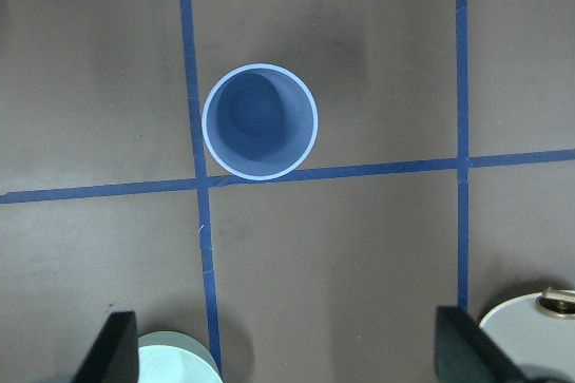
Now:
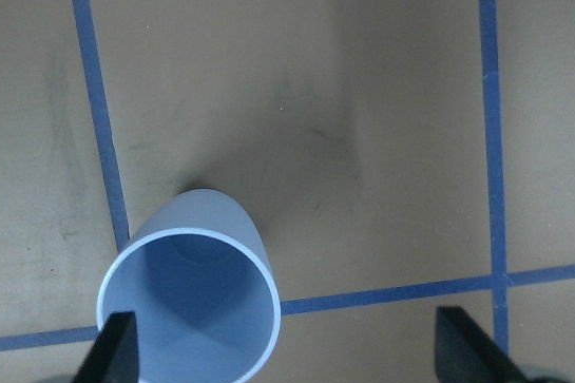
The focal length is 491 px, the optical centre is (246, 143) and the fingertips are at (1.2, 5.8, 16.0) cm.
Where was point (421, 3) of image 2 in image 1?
out of view
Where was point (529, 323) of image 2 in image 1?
[484, 196]
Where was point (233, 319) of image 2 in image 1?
[278, 154]
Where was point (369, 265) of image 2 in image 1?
[370, 145]
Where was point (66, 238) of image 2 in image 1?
[154, 113]
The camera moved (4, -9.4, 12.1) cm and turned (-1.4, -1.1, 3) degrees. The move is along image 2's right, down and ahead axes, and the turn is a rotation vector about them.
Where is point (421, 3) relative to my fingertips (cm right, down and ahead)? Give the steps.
Same point in image 1: out of view, so can't triangulate
Estimated depth ≈ 28.7 cm
Right of the camera = (x - centre x) · depth / focal length = (421 - 246) · 28.7 / 491 = 10.2 cm
Down from the camera = (y - centre y) · depth / focal length = (3 - 143) · 28.7 / 491 = -8.2 cm
From the fingertips = (right, down, depth) - fingertips = (10.2, -8.2, 28.7) - (1.2, 5.8, 16.0) = (9.0, -14.0, 12.7) cm
If I closed now, would that point be between the fingertips? no
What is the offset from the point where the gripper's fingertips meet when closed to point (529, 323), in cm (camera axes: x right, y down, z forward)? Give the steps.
Same point in image 1: (484, 196)
Lens distortion: small
Without the rotation = (484, 196) rotated by (1.4, 1.1, -3) degrees = (497, 171)
Shift in y = 171 - 323 = -152 px
Pixels from centre = 171 - 143 = 28 px
Depth = (focal length · move down - pixels from centre · move ahead) / shift = (491 · (-9.4) - 28 · 12.1) / (-152) = (-4615.4 - 338.8) / (-152) = -4954.2 / (-152) = 32.6 cm
Right of the camera = (x - centre x) · depth / focal length = (529 - 246) · 32.6 / 491 = 18.8 cm
Down from the camera = (y - centre y) · depth / focal length = (323 - 143) · 32.6 / 491 = 12.0 cm
From the fingertips = (right, down, depth) - fingertips = (18.8, 12.0, 32.6) - (1.2, 5.8, 16.0) = (17.6, 6.2, 16.6) cm
If I closed now, would that point be between the fingertips? no
